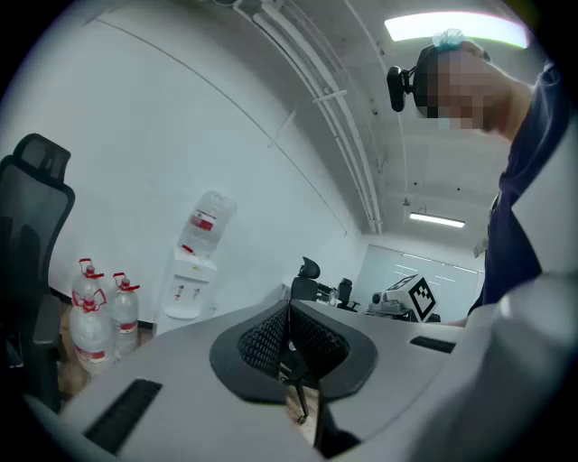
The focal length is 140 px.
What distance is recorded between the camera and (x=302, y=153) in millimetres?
1703

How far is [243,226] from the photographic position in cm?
128.4

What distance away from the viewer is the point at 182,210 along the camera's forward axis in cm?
87.6

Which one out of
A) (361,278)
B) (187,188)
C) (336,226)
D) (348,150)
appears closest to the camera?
(187,188)

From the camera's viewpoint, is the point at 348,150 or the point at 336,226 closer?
the point at 348,150

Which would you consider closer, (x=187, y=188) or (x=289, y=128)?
(x=187, y=188)

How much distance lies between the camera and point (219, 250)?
3.743 feet

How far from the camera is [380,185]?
9.132ft

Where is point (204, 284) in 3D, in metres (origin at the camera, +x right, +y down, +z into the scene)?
(-0.583, 0.365, 0.818)

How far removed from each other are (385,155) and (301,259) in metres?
2.72

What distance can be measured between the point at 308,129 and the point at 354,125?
0.64 meters

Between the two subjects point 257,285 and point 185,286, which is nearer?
point 185,286

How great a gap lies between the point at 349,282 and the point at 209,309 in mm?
3667

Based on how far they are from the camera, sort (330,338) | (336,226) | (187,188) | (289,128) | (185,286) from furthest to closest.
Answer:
(336,226)
(289,128)
(187,188)
(185,286)
(330,338)

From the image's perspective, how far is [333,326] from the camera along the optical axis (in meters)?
0.07

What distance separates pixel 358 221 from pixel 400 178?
5.357ft

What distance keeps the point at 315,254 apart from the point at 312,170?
138.1 cm

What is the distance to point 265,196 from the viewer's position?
1.42m

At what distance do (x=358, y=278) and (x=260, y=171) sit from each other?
4027 millimetres

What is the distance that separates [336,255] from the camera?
2.95 metres

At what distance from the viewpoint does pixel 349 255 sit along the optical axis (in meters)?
3.57

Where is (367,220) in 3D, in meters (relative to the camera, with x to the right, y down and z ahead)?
(2.576, -0.375, 4.129)

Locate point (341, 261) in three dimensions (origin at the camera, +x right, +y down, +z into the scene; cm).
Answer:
(132.3, 73.7, 324.7)
